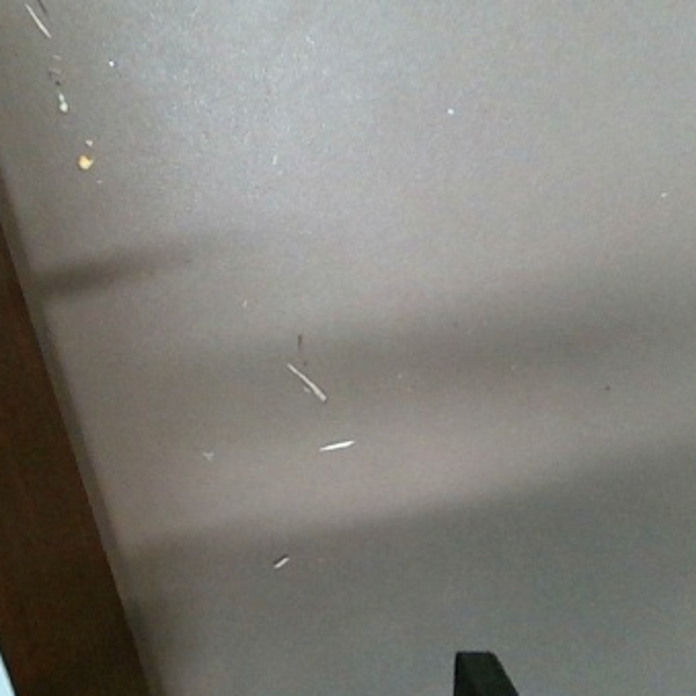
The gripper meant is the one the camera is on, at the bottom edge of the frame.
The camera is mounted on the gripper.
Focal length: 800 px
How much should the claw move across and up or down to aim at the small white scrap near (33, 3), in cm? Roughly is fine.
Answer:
left 6 cm / up 17 cm
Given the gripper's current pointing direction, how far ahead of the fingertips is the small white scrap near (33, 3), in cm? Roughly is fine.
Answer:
10 cm
